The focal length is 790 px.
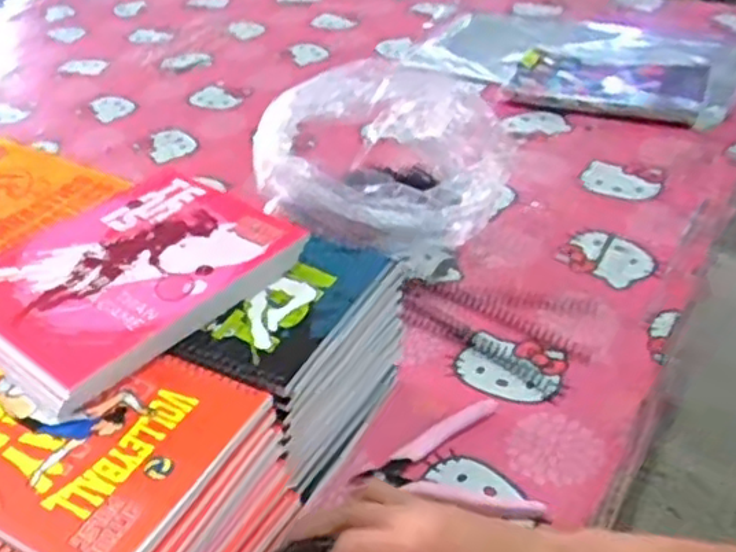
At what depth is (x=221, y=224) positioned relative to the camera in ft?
1.795

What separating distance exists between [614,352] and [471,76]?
524mm

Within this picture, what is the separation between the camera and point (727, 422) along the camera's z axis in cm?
161.3

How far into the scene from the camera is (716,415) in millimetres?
1601

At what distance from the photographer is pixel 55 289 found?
48.4 centimetres

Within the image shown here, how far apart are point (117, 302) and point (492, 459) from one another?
27.9cm

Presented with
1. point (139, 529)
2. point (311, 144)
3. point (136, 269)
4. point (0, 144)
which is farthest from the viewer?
point (311, 144)

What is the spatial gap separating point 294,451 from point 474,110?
0.368 m

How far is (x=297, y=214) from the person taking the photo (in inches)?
28.27

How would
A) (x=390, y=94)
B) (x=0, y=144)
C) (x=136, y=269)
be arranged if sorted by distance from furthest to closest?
(x=390, y=94), (x=0, y=144), (x=136, y=269)

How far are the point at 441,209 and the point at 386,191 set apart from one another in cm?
4.9

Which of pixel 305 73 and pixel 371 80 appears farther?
pixel 305 73

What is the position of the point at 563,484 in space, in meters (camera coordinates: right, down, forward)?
(0.130, 0.141, 0.547)

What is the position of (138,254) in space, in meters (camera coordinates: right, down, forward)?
(-0.155, -0.015, 0.518)

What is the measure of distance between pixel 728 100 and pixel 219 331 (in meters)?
0.735

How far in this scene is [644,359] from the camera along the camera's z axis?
0.659 metres

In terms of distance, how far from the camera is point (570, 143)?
942 mm

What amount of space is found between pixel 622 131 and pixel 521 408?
459mm

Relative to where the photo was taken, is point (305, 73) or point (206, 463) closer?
point (206, 463)

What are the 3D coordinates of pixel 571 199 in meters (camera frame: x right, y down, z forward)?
(0.198, -0.074, 0.826)

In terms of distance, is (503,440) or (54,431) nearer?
(54,431)

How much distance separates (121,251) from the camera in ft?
1.708

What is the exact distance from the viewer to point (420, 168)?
0.812 m
